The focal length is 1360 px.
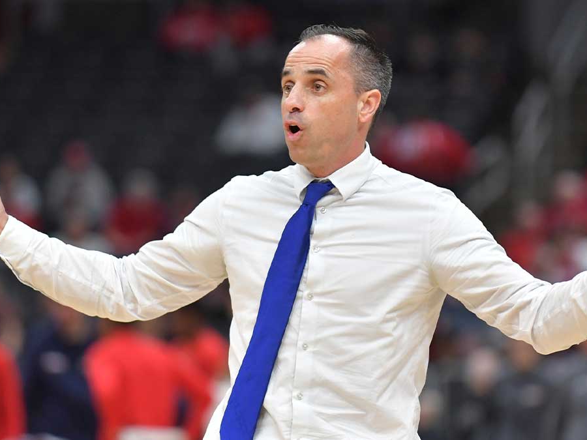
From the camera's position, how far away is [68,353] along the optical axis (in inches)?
383

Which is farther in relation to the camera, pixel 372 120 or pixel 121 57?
pixel 121 57

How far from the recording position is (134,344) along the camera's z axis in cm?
967

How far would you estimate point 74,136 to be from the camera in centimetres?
1836

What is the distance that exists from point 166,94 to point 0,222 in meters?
15.3

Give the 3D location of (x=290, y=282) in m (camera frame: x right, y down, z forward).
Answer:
(-0.01, 0.18, 3.88)

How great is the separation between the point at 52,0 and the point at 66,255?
19.3 metres

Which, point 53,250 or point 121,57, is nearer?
point 53,250

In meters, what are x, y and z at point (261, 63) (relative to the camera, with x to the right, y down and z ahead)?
(-0.46, -2.24, 19.48)

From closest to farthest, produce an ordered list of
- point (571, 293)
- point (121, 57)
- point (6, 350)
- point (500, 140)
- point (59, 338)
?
1. point (571, 293)
2. point (59, 338)
3. point (6, 350)
4. point (500, 140)
5. point (121, 57)

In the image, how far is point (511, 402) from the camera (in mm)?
11664

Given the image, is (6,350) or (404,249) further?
(6,350)

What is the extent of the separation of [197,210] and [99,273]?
1.17 ft

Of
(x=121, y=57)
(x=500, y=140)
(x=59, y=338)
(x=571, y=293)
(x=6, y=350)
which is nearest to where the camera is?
(x=571, y=293)

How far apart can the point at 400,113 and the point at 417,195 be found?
44.6ft

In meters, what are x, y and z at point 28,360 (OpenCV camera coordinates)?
(-1.88, 0.99, 9.65)

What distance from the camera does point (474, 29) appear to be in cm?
2137

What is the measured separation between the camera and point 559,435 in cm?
1067

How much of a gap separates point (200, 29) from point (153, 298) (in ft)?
55.0

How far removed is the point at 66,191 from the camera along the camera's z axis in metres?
16.8

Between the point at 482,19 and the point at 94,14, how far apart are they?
252 inches

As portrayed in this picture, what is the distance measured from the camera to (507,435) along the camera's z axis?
11.7 m

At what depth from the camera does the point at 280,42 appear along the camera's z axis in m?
21.0
